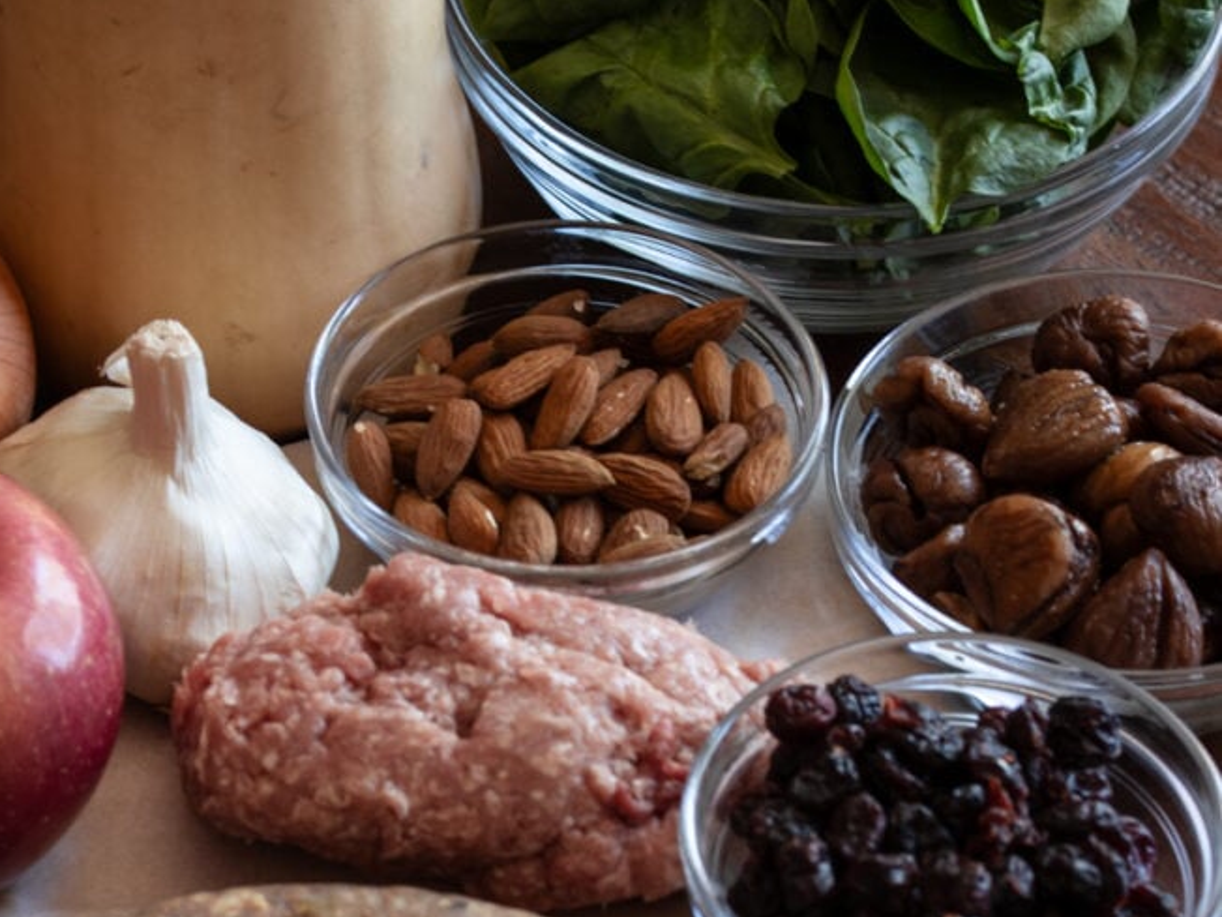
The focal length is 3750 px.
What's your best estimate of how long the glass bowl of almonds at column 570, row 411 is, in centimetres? 11.5 cm
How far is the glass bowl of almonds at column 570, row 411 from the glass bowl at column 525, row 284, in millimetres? 61 mm
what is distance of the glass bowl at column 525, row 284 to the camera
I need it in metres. 0.877 m
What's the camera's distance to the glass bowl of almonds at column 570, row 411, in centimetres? 82.6 cm
